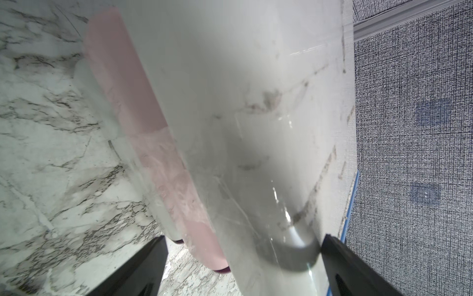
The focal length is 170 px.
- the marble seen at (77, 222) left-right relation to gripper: left
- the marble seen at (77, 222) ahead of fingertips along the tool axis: 6.5 centimeters
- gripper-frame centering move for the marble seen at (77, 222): left 17.9 centimeters and down 5.8 centimeters
